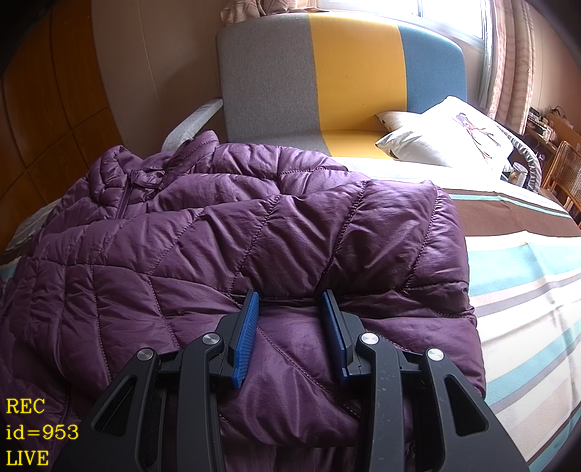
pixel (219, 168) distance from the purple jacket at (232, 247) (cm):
9.1
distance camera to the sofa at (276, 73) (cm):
68.3
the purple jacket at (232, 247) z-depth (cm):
13.1
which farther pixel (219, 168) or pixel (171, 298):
pixel (219, 168)
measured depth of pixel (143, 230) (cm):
13.1
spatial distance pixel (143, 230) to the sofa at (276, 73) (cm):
84.2
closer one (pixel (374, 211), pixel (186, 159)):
pixel (374, 211)
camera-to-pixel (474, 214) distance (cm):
18.2
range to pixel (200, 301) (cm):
11.0
